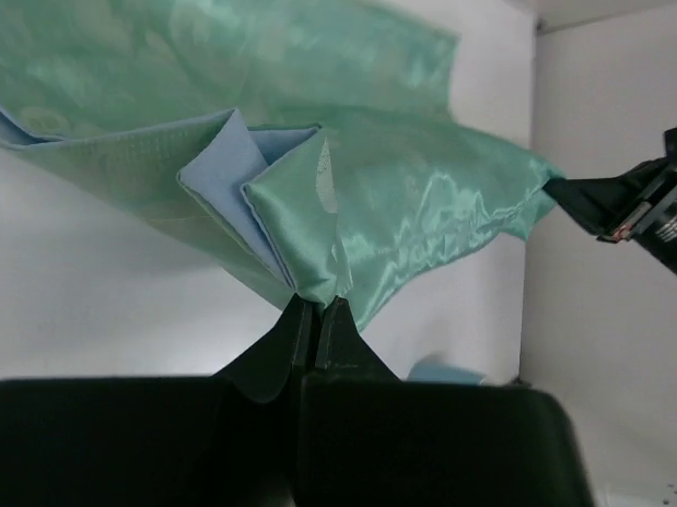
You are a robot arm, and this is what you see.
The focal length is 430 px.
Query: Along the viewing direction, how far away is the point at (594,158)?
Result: about 32.0 inches
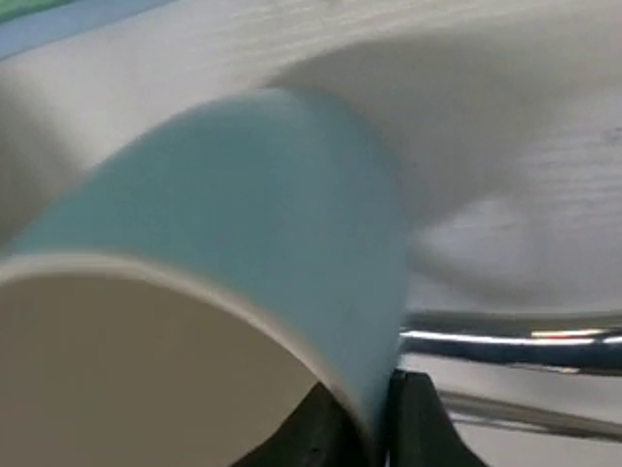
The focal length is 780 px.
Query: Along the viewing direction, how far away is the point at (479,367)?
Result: about 9.1 inches
